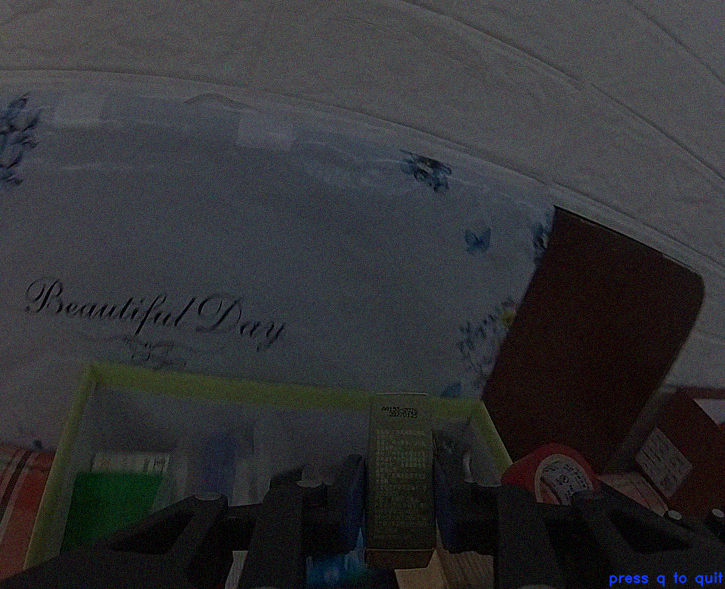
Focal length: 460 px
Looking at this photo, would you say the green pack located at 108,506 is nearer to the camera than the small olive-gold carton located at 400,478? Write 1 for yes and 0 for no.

0

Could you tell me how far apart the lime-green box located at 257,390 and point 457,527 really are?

0.212 m

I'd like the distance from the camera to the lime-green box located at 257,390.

0.285 m

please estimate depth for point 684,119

0.284 m

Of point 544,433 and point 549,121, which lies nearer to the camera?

point 549,121

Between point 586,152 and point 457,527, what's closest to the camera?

point 457,527

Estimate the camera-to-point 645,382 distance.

0.377 m

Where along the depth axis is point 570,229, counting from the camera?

0.290 m

